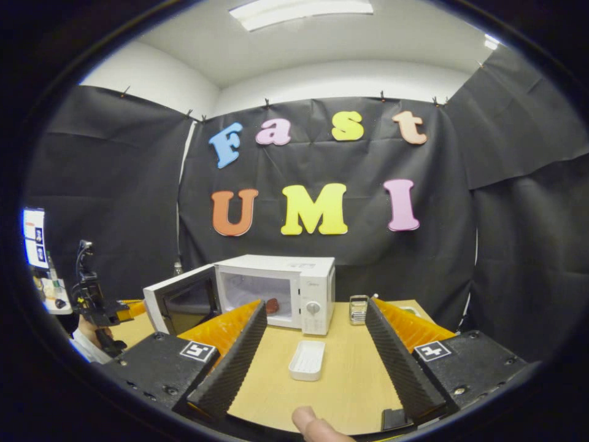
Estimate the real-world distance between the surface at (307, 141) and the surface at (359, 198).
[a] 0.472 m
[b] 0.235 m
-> [a] 0.472 m
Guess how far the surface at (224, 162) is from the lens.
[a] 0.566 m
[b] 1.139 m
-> [b] 1.139 m
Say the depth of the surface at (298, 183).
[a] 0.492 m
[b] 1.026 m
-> [b] 1.026 m
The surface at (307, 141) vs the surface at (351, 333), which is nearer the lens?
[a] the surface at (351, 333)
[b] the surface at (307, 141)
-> [a] the surface at (351, 333)
